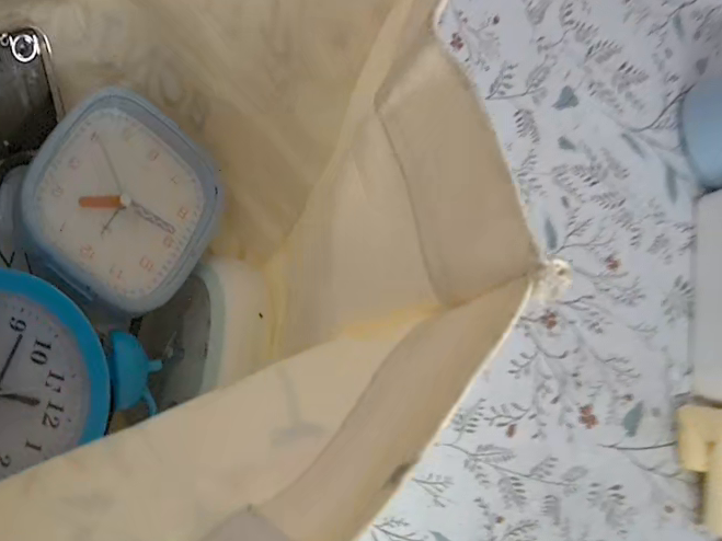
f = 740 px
1. Checking: how far is point (241, 14) from my camera right now?
30.8 cm.
2. What's the distance from my viewpoint to point (683, 264)?
72.0 cm.
3. Which one is farther, camera-wise: point (713, 48) or point (557, 98)?
Point (713, 48).
4. Out of point (75, 64) and point (673, 104), which is closer in?
Point (75, 64).
5. how far away is point (673, 104) from point (389, 148)
60.7 cm.
6. Depth reading at point (389, 148)?
21.8 cm.
7. Now find how far point (75, 64) is from point (557, 98).
42.8 cm.
